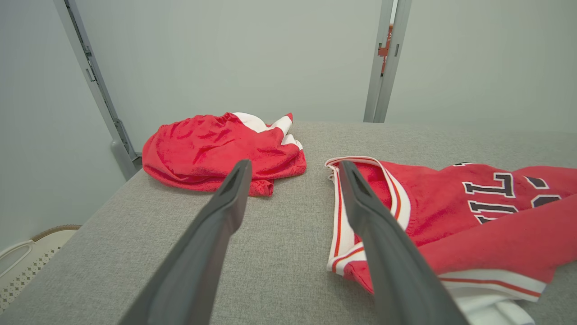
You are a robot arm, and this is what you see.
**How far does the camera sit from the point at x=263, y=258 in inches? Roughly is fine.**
~8 inches

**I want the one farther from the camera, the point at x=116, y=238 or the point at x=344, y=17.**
the point at x=344, y=17

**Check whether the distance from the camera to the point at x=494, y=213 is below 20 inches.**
yes

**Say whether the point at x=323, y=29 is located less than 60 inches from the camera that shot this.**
yes

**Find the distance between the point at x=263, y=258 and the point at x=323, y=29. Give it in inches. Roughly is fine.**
~26 inches

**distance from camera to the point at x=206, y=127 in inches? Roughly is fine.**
~15 inches

